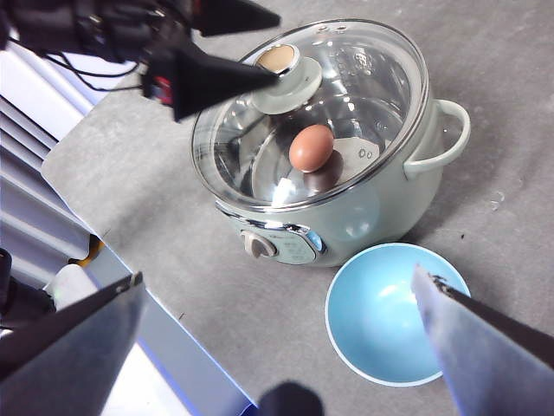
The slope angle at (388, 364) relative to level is 53°.
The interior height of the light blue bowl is 4.4 centimetres.
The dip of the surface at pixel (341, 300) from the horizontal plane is 62°.
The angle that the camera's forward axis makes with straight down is 40°.
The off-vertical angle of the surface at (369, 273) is 24°.
